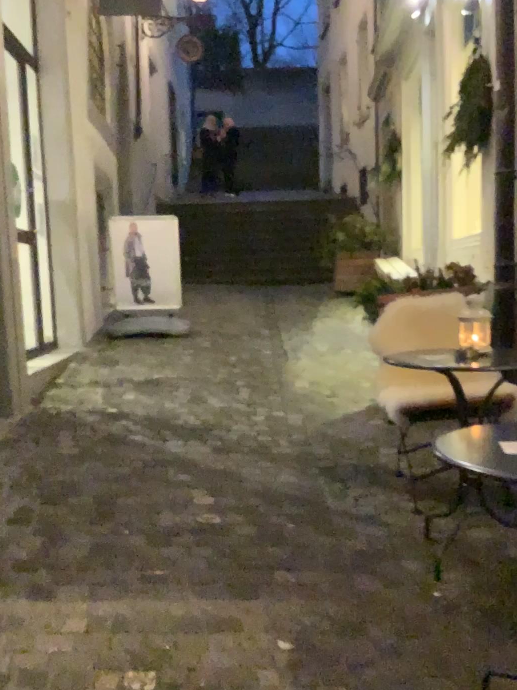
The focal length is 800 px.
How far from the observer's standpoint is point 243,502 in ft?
11.4

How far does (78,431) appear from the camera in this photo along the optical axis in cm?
448

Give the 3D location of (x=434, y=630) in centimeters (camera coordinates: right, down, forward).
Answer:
(53, 86, 240)

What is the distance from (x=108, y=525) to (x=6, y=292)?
6.84 ft

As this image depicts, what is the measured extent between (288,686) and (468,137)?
3662mm

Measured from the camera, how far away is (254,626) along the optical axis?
8.04 ft

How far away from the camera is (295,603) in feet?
8.51

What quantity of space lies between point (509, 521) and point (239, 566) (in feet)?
3.55

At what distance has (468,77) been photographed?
15.7 feet

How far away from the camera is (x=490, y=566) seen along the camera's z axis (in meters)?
2.78

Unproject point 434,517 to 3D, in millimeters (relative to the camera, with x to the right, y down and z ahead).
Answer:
(712, 697, 3216)

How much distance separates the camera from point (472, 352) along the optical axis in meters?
3.05

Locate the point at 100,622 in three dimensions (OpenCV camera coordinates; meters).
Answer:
(-0.49, 0.85, 2.45)

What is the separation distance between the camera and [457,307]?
3534 mm

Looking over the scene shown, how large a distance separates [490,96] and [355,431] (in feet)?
6.33

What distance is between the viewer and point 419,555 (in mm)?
2922
